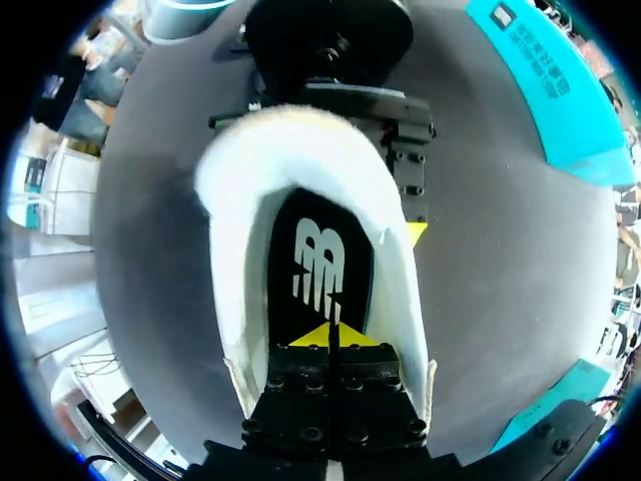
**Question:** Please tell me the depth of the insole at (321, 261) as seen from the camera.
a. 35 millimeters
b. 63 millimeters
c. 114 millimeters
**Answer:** c

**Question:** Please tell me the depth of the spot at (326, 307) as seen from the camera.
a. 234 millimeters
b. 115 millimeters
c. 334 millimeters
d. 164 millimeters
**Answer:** b

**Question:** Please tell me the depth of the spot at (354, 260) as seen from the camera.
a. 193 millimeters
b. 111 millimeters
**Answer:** b

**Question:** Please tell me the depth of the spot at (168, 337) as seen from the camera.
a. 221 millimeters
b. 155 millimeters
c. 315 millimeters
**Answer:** b

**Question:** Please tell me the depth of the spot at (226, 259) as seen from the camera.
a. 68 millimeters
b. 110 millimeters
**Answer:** a

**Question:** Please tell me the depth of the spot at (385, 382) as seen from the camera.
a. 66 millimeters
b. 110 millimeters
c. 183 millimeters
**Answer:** a

